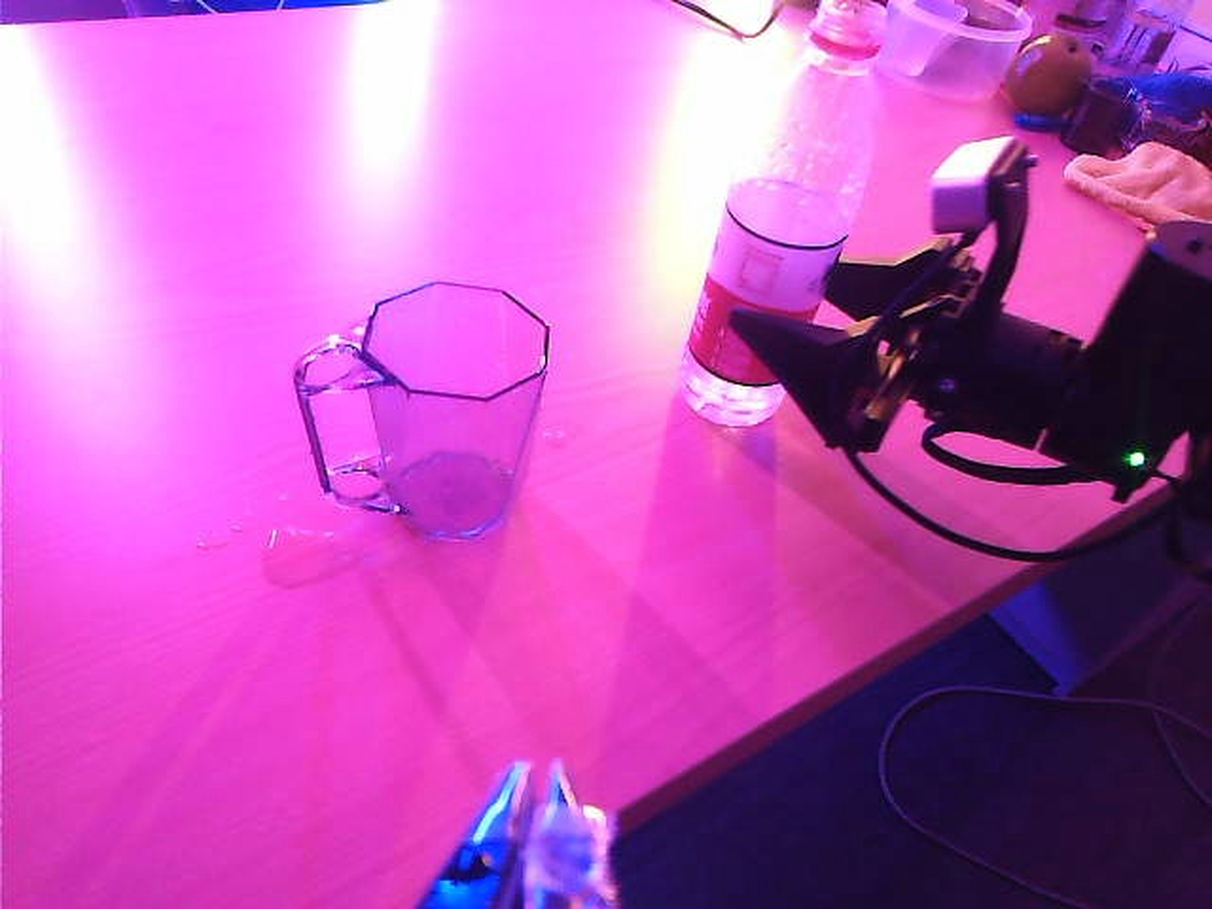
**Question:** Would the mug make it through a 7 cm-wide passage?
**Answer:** No.

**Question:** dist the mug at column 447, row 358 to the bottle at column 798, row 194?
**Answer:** 18.4 cm.

